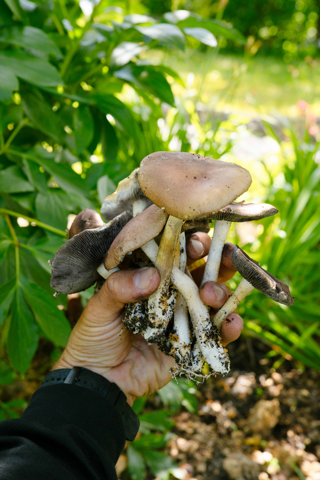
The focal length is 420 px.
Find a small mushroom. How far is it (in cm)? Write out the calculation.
Pixel: (183, 203)
Endpoints: (153, 324), (199, 156)
Span in the image = sqrt((199 - 153)^2 + (324 - 156)^2) = 174 px
Actual span: about 12.0 cm
Depth = focal length * actual span / span in the image = 420 * 12.0 / 174 = 29.0 cm
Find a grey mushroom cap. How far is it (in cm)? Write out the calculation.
Pixel: (84, 256)
Endpoints: (54, 289), (126, 211)
Span in the image = sqrt((126 - 54)^2 + (289 - 211)^2) = 106 px
Actual span: about 8.4 cm
Depth = focal length * actual span / span in the image = 420 * 8.4 / 106 = 33.3 cm
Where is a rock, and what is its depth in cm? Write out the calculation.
Pixel: (263, 417)
Endpoints: (249, 431), (278, 400)
Span in the image = sqrt((278 - 249)^2 + (431 - 400)^2) = 42 px
Actual span: about 6.2 cm
Depth = focal length * actual span / span in the image = 420 * 6.2 / 42 = 62.0 cm
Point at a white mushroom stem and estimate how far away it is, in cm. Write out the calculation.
Pixel: (197, 316)
Endpoints: (154, 240), (227, 372)
Span in the image = sqrt((227 - 154)^2 + (372 - 240)^2) = 151 px
Actual span: about 12.5 cm
Depth = focal length * actual span / span in the image = 420 * 12.5 / 151 = 34.8 cm
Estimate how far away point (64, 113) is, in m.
0.453
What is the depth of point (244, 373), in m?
0.691
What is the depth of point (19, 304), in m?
0.368
